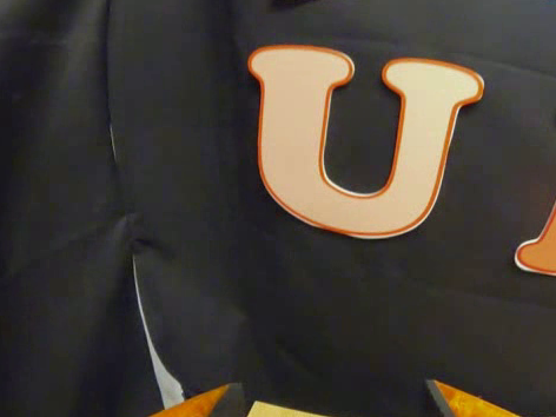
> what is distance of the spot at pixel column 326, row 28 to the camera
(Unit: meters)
Estimated at 0.494 m.
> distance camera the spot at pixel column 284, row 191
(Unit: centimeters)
61.5 cm from the camera.
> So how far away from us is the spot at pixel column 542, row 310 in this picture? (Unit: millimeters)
I'd estimate 501 mm.
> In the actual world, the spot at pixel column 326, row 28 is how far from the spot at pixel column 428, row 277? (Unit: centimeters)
approx 47.0 cm
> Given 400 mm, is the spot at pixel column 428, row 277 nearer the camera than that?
nope
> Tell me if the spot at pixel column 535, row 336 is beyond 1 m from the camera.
nope
